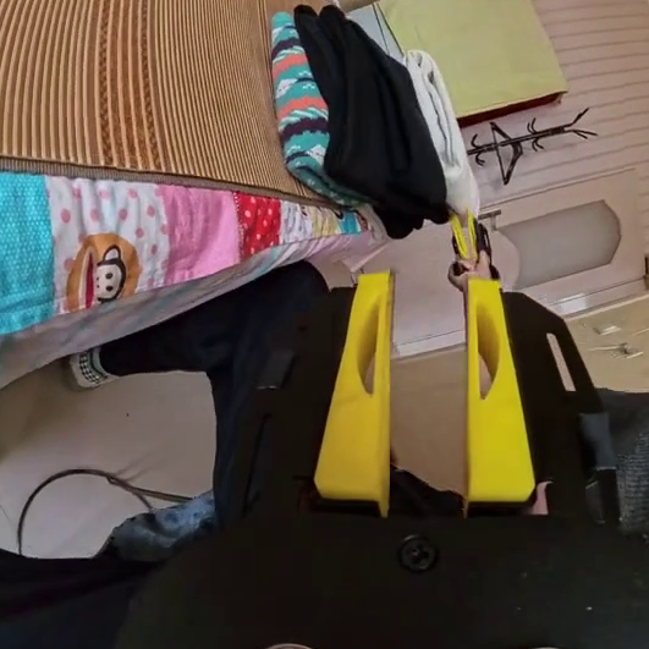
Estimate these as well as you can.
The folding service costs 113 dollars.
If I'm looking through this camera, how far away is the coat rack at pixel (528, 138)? 1.66 metres
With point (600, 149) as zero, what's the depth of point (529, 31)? -0.23 metres
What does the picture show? A gripper with yellow fingers is beside a bed with folded clothes on it, with people partly visible nearby.
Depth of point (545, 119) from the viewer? 1.61 metres
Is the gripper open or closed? The gripper is open.
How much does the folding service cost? It costs 113 dollars.
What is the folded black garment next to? It is between a colorful patterned folded cloth and a white one on the bed.
